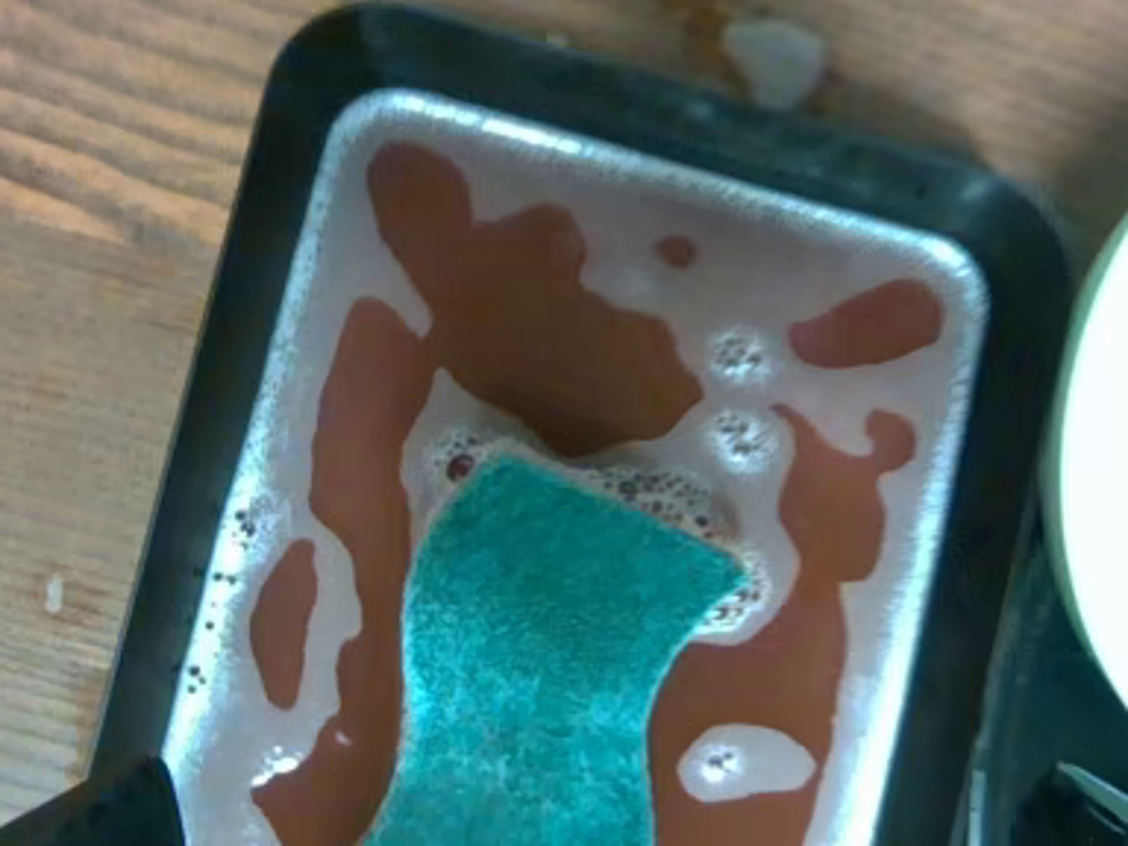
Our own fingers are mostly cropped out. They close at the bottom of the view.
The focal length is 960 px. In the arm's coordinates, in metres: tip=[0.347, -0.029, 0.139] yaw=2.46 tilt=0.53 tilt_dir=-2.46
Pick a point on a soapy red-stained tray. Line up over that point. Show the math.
Soapy red-stained tray: pixel (571, 259)
Where the gripper would land: (531, 658)
Error right in the image ≈ 0.009 m
Error up in the image ≈ 0.098 m
Image right, in the arm's axes = (cos(yaw), sin(yaw)) = (cos(2.46), sin(2.46)) = (-0.777, 0.630)
Image up, in the arm's axes = (-sin(yaw), cos(yaw)) = (-0.630, -0.777)
Move = error right × image right + error up × image up = 0.009 × (-0.777, 0.630) + 0.098 × (-0.630, -0.777) = (-0.069, -0.070) m
Target = tip + move = (0.347, -0.029) + (-0.069, -0.070) = (0.278, -0.099) m
Length of the move = √((-0.069)² + (-0.070)²) = 0.098 m
Already lined up (within 0.02 m)? 0.098 ≥ 0.02, so no
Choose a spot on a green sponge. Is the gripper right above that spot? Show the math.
Green sponge: pixel (565, 591)
Where the gripper would land: (531, 658)
Error right in the image ≈ 0.007 m
Error up in the image ≈ 0.015 m
Image right, in the arm's axes = (cos(yaw), sin(yaw)) = (cos(2.46), sin(2.46)) = (-0.777, 0.630)
Image up, in the arm's axes = (-sin(yaw), cos(yaw)) = (-0.630, -0.777)
Move = error right × image right + error up × image up = 0.007 × (-0.777, 0.630) + 0.015 × (-0.630, -0.777) = (-0.015, -0.007) m
Target = tip + move = (0.347, -0.029) + (-0.015, -0.007) = (0.332, -0.036) m
Length of the move = √((-0.015)² + (-0.007)²) = 0.017 m
Lined up (within 0.02 m)? 0.017 < 0.02, so yes
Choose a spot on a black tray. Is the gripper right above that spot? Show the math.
Black tray: pixel (374, 48)
Where the gripper would land: (531, 658)
Error right in the image ≈ -0.040 m
Error up in the image ≈ 0.145 m
Image right, in the arm's axes = (cos(yaw), sin(yaw)) = (cos(2.46), sin(2.46)) = (-0.777, 0.630)
Image up, in the arm's axes = (-sin(yaw), cos(yaw)) = (-0.630, -0.777)
Move = error right × image right + error up × image up = -0.040 × (-0.777, 0.630) + 0.145 × (-0.630, -0.777) = (-0.060, -0.138) m
Target = tip + move = (0.347, -0.029) + (-0.060, -0.138) = (0.287, -0.167) m
Length of the move = √((-0.060)² + (-0.138)²) = 0.150 m
Lined up (within 0.02 m)? 0.150 ≥ 0.02, so no
